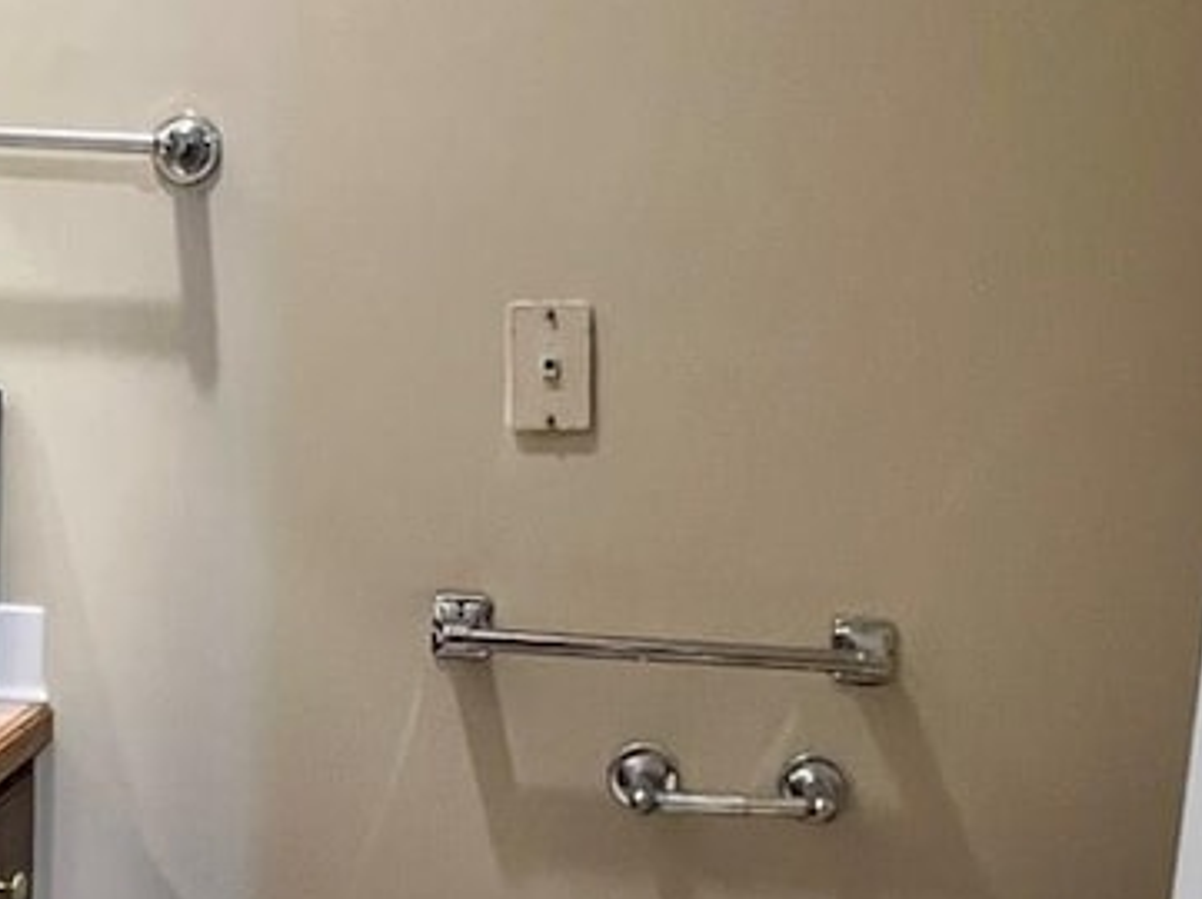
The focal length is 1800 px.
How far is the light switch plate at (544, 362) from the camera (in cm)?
173.5
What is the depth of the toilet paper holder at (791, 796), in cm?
175.4
